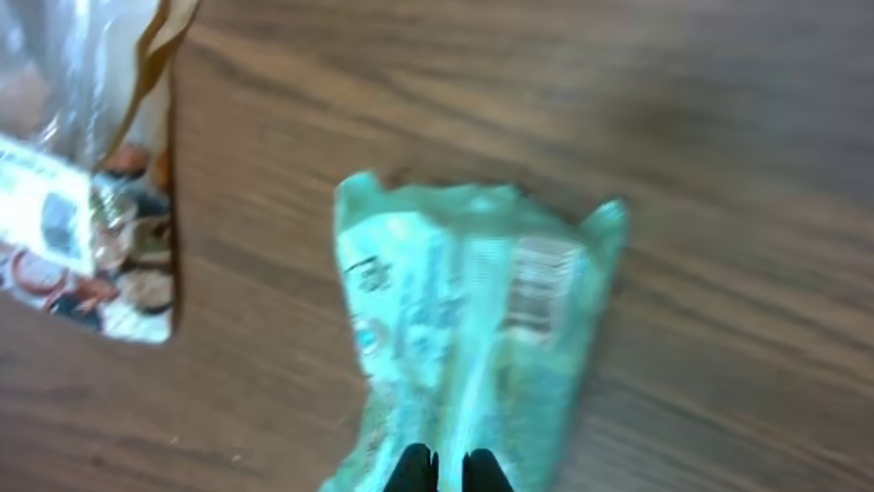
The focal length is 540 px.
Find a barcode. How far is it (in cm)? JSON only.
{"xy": [60, 207], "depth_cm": 18.3}
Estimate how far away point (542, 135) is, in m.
0.156
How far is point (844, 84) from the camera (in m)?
0.131
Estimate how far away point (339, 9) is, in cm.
16.7
